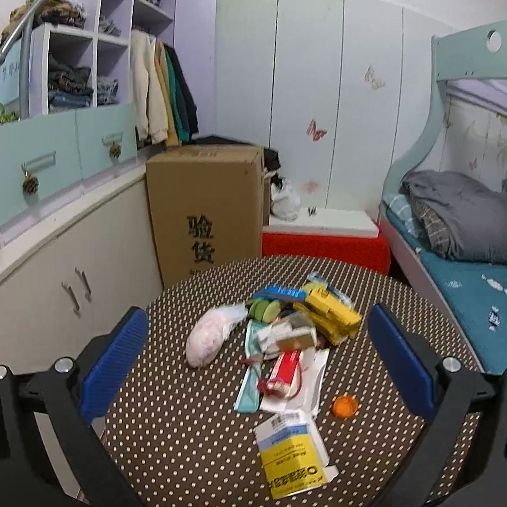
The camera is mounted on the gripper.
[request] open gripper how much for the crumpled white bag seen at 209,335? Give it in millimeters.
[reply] 47 millimetres
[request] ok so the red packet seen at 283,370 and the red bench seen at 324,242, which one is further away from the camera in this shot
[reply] the red bench
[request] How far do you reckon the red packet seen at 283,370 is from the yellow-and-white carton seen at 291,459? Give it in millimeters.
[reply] 140 millimetres
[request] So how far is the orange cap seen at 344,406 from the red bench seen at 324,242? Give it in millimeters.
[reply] 1209 millimetres
